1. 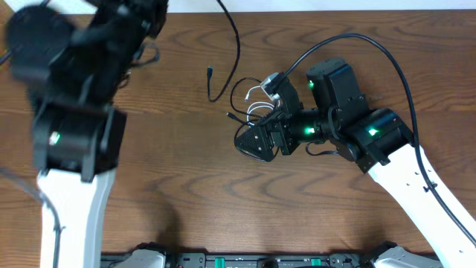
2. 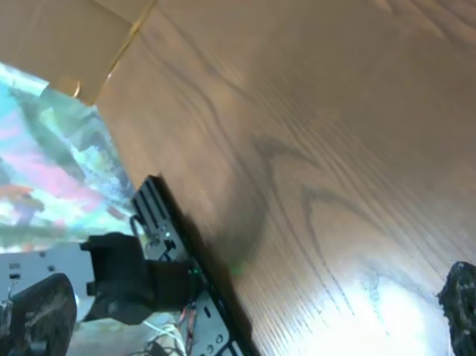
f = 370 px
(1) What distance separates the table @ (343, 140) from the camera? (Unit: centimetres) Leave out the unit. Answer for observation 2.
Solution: 40.9
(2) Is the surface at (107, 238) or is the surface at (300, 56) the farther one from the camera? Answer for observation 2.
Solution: surface at (300, 56)
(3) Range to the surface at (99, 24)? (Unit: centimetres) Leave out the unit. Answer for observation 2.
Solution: 76.8
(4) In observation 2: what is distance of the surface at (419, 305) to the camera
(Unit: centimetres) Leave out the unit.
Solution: 32.1
